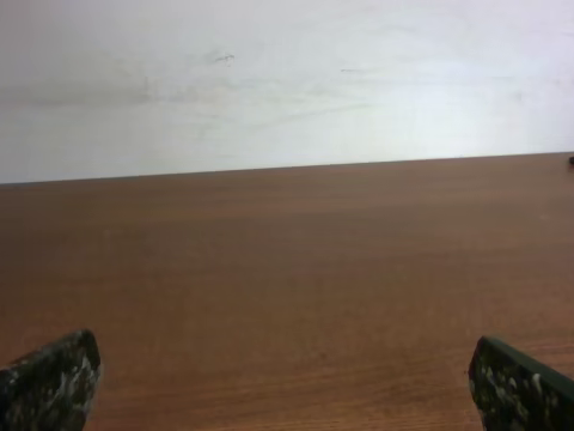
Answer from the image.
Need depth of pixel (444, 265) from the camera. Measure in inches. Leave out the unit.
15.5
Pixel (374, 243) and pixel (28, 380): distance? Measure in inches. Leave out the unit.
15.4
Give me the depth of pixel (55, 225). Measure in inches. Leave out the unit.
19.4
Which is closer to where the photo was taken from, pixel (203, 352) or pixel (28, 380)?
pixel (28, 380)
